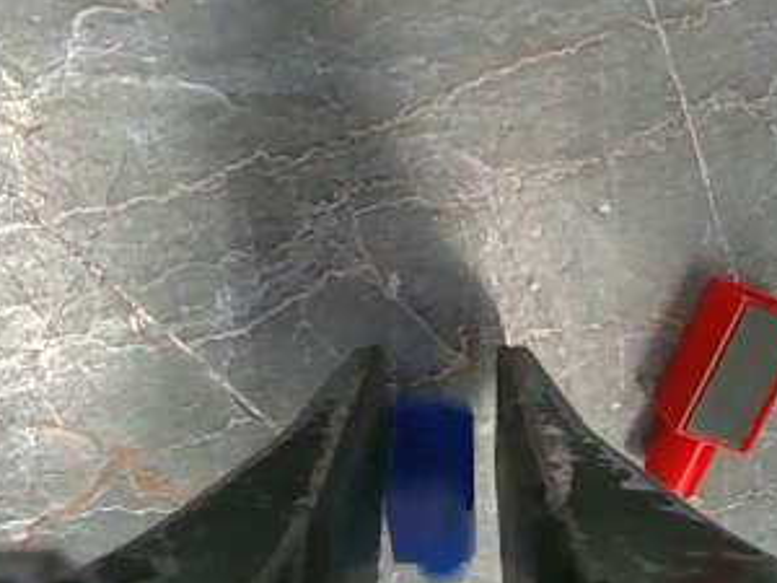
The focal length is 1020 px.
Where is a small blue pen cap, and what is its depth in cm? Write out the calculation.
Pixel: (428, 498)
Endpoints: (431, 400), (431, 579)
Span in the image = 579 − 400 = 179 px
Actual span ≈ 2.6 cm
Distance from the camera = focal length × actual span ÷ span in the image = 1020 × 2.6 ÷ 179 = 14.8 cm
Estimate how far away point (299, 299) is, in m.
0.15
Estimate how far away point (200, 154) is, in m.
0.14
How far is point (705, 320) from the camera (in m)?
0.15
